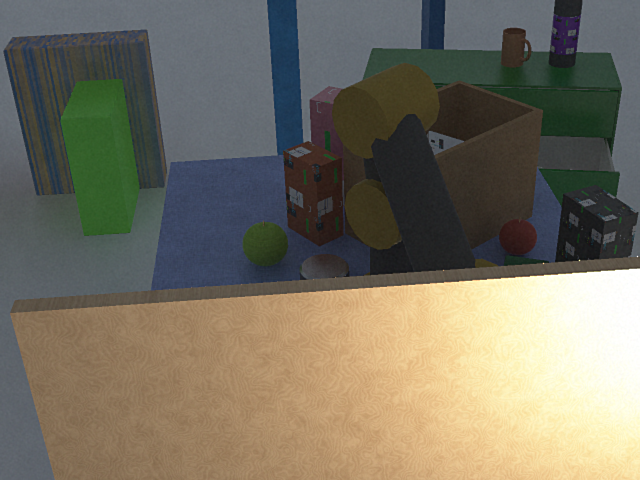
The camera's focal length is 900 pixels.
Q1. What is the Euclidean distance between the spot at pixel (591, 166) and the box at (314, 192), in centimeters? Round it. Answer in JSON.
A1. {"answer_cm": 134}

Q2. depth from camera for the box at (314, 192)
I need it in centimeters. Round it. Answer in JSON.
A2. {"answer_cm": 160}

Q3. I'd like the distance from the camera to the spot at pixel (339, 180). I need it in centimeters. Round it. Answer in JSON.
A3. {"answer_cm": 162}

